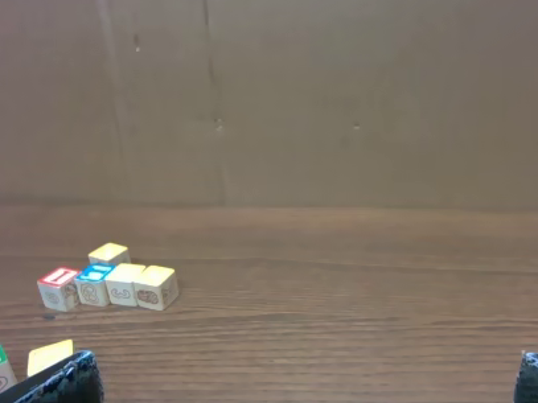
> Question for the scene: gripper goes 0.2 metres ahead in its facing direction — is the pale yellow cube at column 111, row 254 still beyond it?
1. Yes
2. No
1
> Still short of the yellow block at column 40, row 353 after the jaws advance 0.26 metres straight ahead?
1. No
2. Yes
1
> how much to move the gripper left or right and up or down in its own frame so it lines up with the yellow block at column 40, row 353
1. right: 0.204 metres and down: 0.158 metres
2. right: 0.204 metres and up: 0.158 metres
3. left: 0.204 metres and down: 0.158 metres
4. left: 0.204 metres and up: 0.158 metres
3
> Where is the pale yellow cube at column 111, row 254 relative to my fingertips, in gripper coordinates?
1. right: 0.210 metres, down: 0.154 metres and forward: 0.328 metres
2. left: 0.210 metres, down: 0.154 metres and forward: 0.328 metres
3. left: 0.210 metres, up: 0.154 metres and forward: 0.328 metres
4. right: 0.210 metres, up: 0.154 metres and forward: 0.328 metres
2
